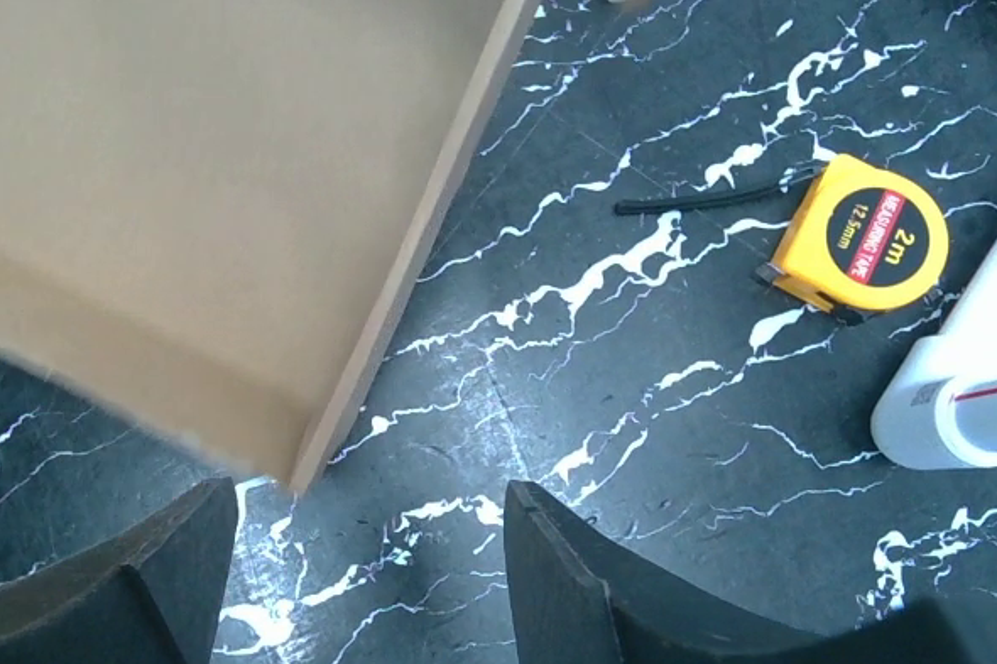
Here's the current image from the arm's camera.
For someone facing the lens head-on, which arm, left or right, could reach the cardboard seen at column 141, row 178 without crossing their body? -> right
If the camera were level and pointing due north, would the yellow tape measure be toward the west or east? -> east
Which way should a virtual pan shift the view, left or right, so that the yellow tape measure drifts toward the edge? -> left
